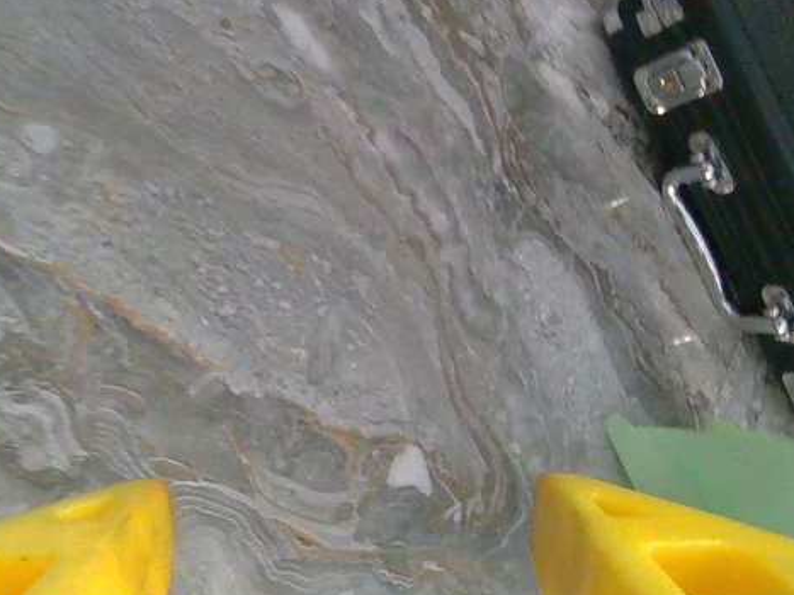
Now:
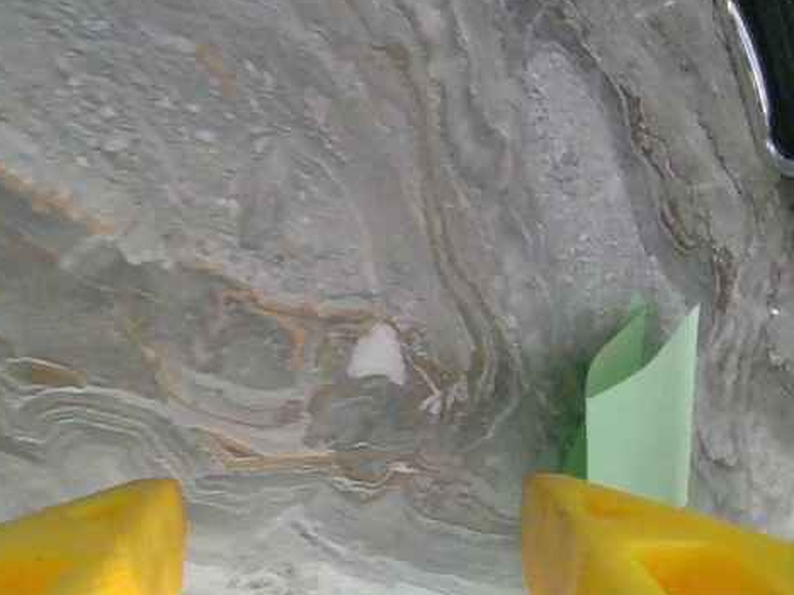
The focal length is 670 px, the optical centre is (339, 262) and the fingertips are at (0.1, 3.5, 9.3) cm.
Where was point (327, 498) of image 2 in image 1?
[373, 587]
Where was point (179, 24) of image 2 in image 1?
[268, 230]
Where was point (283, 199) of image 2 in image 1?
[337, 349]
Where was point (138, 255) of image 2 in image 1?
[239, 387]
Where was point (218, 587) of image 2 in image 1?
out of view
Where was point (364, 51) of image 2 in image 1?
[393, 245]
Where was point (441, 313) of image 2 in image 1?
[457, 439]
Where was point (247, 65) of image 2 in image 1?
[312, 256]
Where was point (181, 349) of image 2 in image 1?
[265, 457]
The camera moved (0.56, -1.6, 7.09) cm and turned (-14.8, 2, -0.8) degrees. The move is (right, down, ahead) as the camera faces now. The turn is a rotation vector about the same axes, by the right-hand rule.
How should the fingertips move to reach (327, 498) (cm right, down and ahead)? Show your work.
Match in image 1: (373, 587)
Lens distortion: small
Corrected for the turn = (373, 587) rotated by (14.8, -2, 0.8) degrees = (345, 393)
Parallax in y = 393 - 498 = -105 px
Pixels from centre = 393 - 262 = 131 px
Depth = (focal length * move down - pixels from centre * move ahead) / parallax = (670 * (-1.6) - 131 * 7.09) / (-105) = (-1072 - 928.79) / (-105) = -2000.79 / (-105) = 19.1 cm
Right of the camera = (x - centre x) * depth / focal length = (327 - 339) * 19.1 / 670 = -0.3 cm
Down from the camera = (y - centre y) * depth / focal length = (498 - 262) * 19.1 / 670 = 6.7 cm
Offset = (right, down, depth) - fingertips = (-0.3, 6.7, 19.1) - (0.1, 3.5, 9.3) = (-0.4, 3.2, 9.8) cm
Is that point where the fingertips would close? no
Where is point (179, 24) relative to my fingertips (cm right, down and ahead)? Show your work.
Match in image 1: (268, 230)
Lens distortion: small
Corrected for the turn = (268, 230) rotated by (14.8, -2, 0.8) degrees = (242, 48)
Parallax in x = 242 - 179 = 63 px
Pixels from centre = 242 - 339 = -97 px
Depth = (focal length * move right - pixels from centre * move ahead) / parallax = (670 * 0.56 - (-97) * 7.09) / 63 = (375.2 - (-687.73)) / 63 = 1062.93 / 63 = 16.9 cm
Right of the camera = (x - centre x) * depth / focal length = (179 - 339) * 16.9 / 670 = -4.0 cm
Down from the camera = (y - centre y) * depth / focal length = (24 - 262) * 16.9 / 670 = -6.0 cm
Offset = (right, down, depth) - fingertips = (-4.0, -6.0, 16.9) - (0.1, 3.5, 9.3) = (-4.1, -9.5, 7.6) cm
Is that point where the fingertips would close? no
